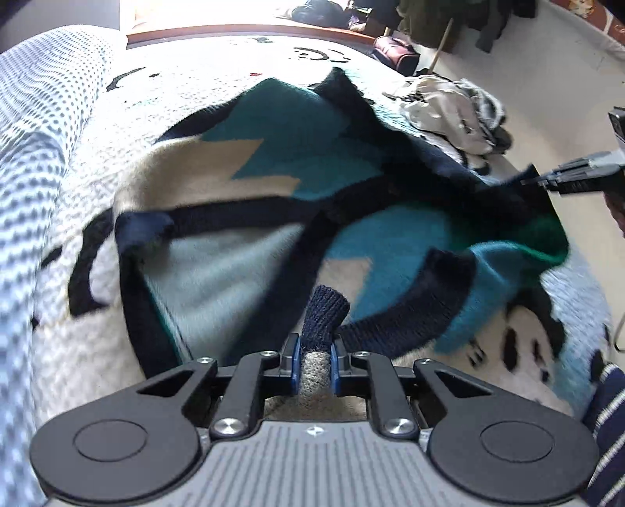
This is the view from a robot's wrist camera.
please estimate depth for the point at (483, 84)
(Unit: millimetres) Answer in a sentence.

The z-distance from the camera to the point at (483, 84) is 1116 mm.

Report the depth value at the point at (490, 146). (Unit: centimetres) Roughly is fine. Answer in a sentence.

The camera sees the point at (490, 146) at a depth of 48 cm.

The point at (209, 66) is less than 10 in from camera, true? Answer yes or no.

No

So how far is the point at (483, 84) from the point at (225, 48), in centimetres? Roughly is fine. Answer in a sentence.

From the point at (483, 84) to the point at (225, 48) it is 126 cm.

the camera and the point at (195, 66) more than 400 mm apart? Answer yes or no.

Yes

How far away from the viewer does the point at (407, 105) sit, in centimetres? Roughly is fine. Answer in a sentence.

The camera sees the point at (407, 105) at a depth of 54 cm.

